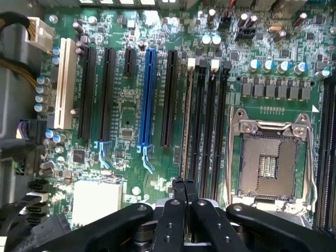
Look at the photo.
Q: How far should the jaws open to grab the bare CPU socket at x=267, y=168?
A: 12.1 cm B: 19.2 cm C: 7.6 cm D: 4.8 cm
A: D
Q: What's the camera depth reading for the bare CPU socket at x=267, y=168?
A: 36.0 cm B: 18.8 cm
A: B
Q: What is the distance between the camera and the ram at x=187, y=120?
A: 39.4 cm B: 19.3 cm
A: B
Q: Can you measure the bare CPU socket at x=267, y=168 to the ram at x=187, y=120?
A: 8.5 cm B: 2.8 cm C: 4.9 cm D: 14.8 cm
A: A
